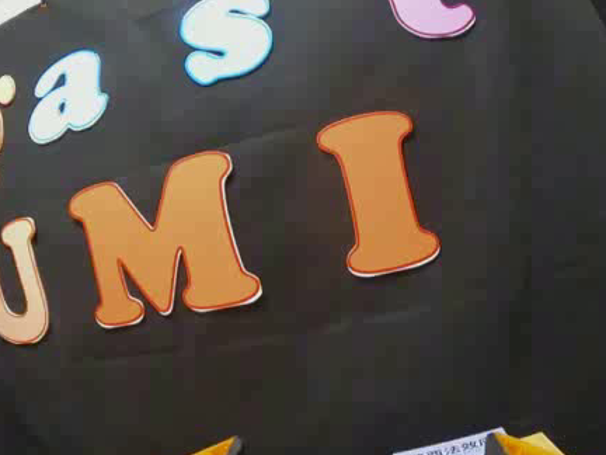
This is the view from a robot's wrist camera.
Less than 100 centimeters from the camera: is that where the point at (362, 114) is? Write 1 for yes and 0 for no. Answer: 1
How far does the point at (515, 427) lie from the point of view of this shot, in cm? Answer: approximately 69.0 centimeters
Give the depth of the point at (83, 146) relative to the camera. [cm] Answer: approximately 89.9 centimeters
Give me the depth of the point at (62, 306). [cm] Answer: approximately 88.4 centimeters
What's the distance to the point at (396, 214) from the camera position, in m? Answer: approximately 0.768 meters
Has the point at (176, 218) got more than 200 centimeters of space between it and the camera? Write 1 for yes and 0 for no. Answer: 0
